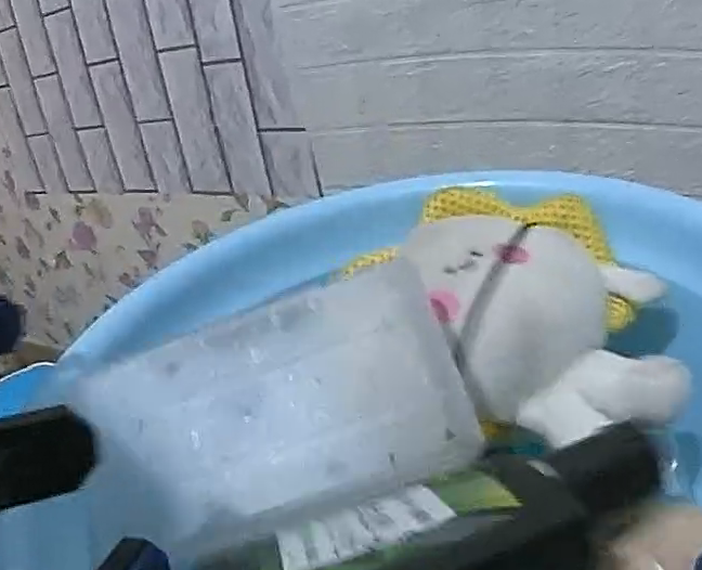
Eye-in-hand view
**Question:** Say whether the surface at (473,206) is located less than 50 cm from the camera that shot this. True or false?
**Answer:** true

**Question:** Who is nearer to the camera, the surface at (50,565) or the surface at (186,430)?
**Answer:** surface at (50,565)

**Question:** Measure the surface at (473,206) to the surface at (186,430), straight line. I need it in cm. Number only.
**Answer:** 13.5

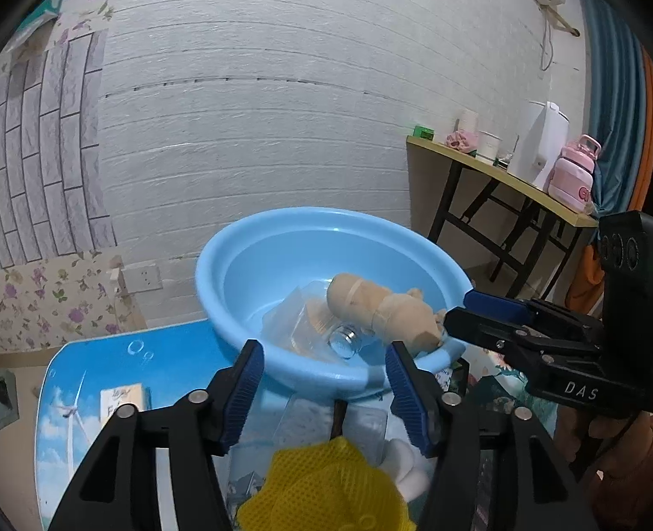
**Question:** Say whether the surface at (277,168) is located less than 30 cm from the camera that shot this. True or false?
**Answer:** false

**Question:** Who is nearer to the camera, the surface at (363,159) or the surface at (418,435)?
**Answer:** surface at (418,435)

**Question:** Measure the surface at (277,168) to the surface at (481,164), straight line. I need it in cm. Number only.
**Answer:** 53.7

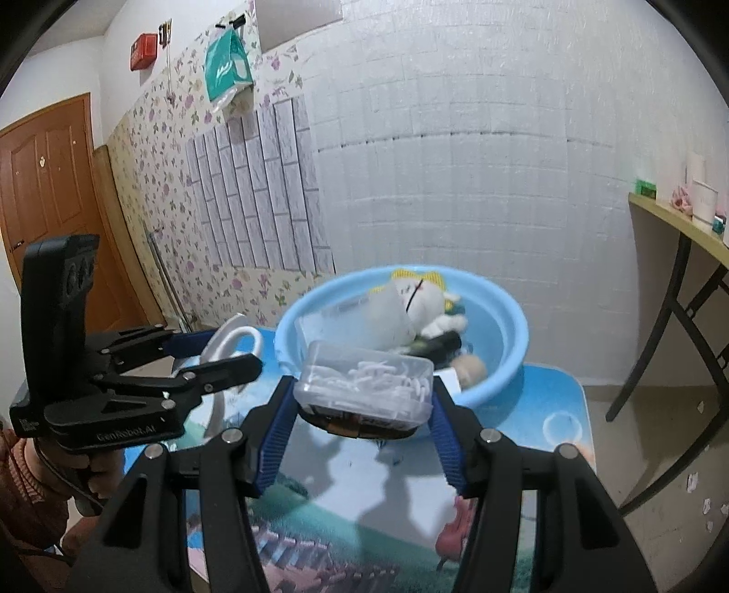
**Question:** Say whether the surface at (196,472) is located less than 3 cm from the camera that shot this. True or false?
**Answer:** false

**Question:** Who is nearer to the camera, the surface at (188,298) or the surface at (571,231)?
**Answer:** surface at (571,231)

**Question:** Measure the surface at (188,298) to the surface at (438,262), straight line. I need it in cm. Number only.
**Answer:** 142.2

